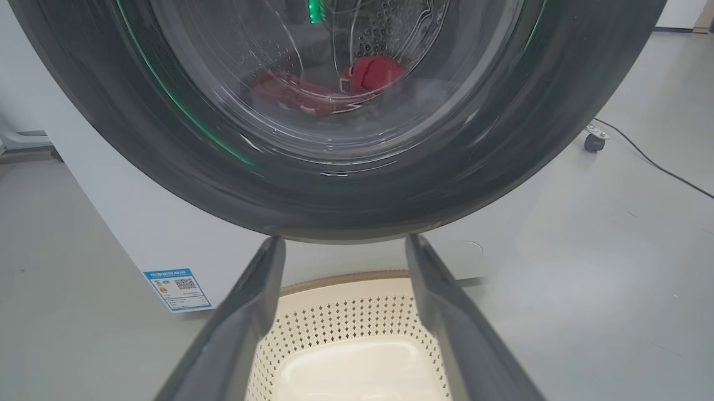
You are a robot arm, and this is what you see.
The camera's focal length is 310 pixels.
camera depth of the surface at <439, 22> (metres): 0.323
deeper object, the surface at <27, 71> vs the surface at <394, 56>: surface at <394, 56>
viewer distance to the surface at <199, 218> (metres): 0.355
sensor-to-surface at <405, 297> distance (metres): 0.396
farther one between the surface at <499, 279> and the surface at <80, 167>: surface at <499, 279>
